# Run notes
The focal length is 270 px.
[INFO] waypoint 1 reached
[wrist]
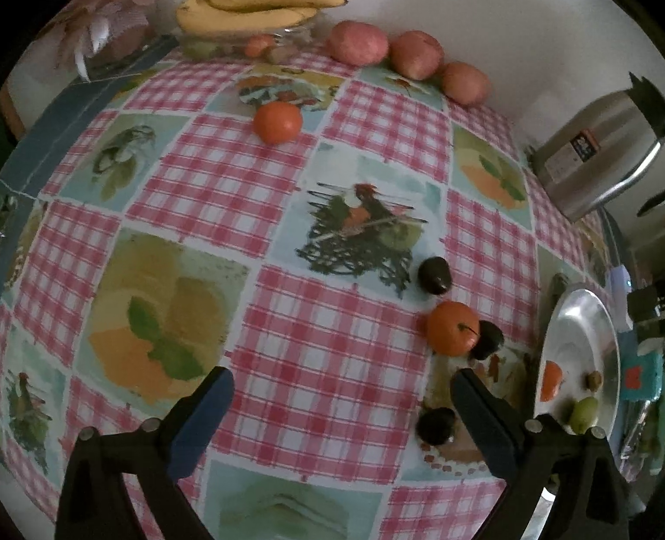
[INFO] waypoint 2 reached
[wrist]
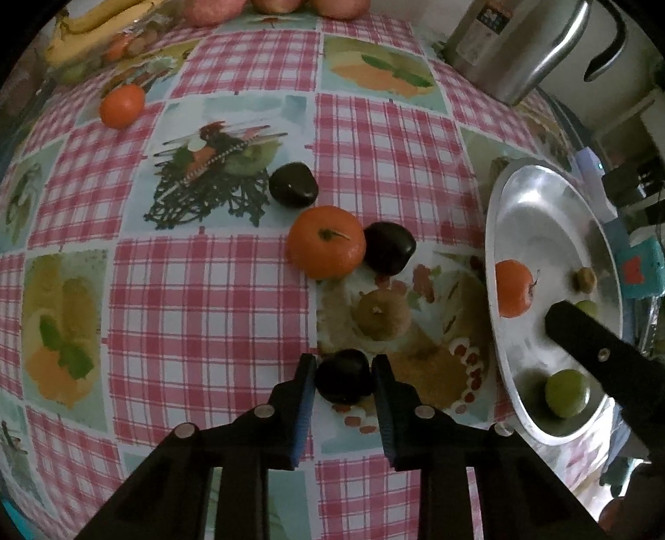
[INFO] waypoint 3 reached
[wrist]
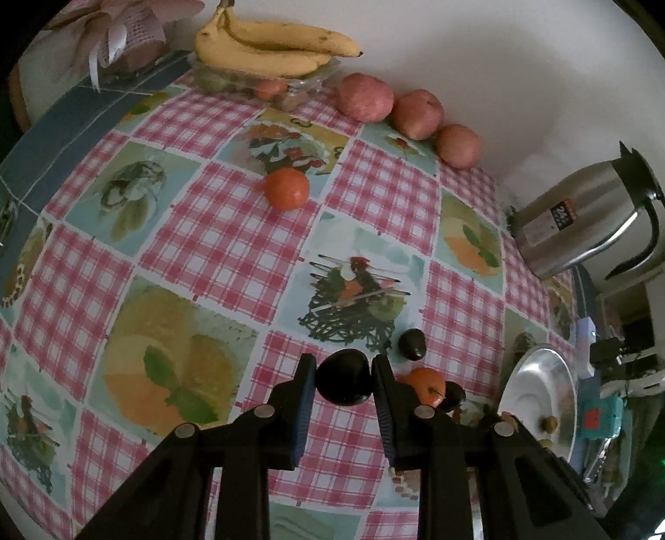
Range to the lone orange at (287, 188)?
20.5 centimetres.
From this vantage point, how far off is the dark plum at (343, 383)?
10.5 centimetres.
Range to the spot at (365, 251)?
23.8 centimetres.
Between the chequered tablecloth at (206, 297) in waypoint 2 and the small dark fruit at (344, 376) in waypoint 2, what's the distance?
7.9 centimetres.
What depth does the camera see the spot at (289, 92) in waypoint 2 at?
16.8 centimetres.
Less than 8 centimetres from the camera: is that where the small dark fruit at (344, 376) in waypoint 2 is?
No.
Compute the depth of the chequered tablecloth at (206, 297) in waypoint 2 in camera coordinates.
12.6 centimetres.
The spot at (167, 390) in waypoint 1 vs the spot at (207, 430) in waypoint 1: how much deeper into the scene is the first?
5.2 centimetres.
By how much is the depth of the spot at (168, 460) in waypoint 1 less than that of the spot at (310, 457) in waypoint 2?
6.4 centimetres.
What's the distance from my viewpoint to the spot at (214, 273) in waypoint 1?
15.6 centimetres.
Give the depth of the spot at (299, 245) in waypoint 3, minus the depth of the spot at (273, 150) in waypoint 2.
6.9 centimetres.
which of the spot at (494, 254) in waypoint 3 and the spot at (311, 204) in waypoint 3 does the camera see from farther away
The spot at (494, 254) in waypoint 3.
